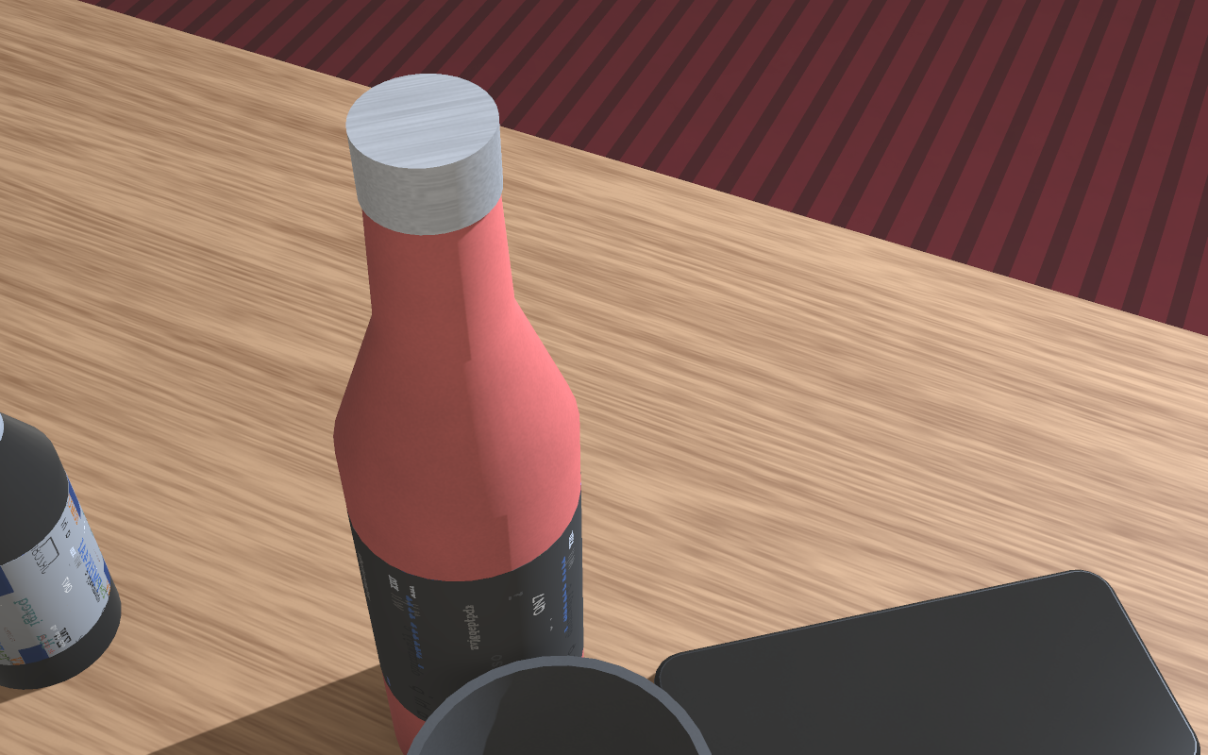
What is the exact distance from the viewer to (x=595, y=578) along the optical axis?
49.0cm

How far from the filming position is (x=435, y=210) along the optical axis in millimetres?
284

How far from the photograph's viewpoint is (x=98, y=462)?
0.523 meters

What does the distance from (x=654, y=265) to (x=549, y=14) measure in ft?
5.665

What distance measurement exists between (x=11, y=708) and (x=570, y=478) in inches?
8.72

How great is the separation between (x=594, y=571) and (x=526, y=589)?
13.1 centimetres

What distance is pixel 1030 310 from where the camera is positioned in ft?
1.888

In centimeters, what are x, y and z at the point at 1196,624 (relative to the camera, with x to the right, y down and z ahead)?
(19.5, 8.1, 47.8)

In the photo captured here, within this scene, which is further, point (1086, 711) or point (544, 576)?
point (1086, 711)

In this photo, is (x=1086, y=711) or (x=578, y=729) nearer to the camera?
(x=578, y=729)

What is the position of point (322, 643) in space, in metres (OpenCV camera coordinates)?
(-0.092, 0.086, 0.473)

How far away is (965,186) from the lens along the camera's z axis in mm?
1968

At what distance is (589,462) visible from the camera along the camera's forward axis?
0.523 meters

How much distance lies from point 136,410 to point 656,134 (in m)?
1.563

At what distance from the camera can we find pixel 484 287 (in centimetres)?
30.5

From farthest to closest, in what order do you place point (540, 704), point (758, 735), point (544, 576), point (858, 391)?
point (858, 391) > point (758, 735) > point (540, 704) > point (544, 576)

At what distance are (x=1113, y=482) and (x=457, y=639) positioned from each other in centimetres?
26.5

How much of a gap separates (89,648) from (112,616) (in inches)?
0.52

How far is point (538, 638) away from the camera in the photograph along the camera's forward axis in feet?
1.254

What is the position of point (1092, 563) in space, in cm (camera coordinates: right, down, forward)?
(16.6, 6.3, 49.4)

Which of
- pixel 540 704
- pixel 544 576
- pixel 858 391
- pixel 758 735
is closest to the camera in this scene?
pixel 544 576

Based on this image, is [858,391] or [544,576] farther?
[858,391]

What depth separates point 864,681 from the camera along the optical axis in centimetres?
45.4
